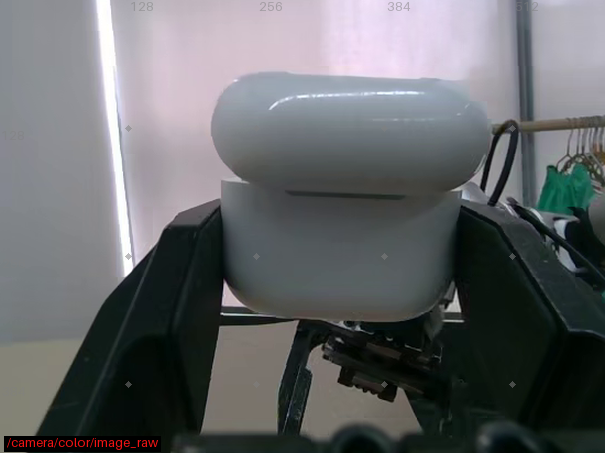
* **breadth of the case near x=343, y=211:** 4.9 centimeters
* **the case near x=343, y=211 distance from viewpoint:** 8.5 centimeters
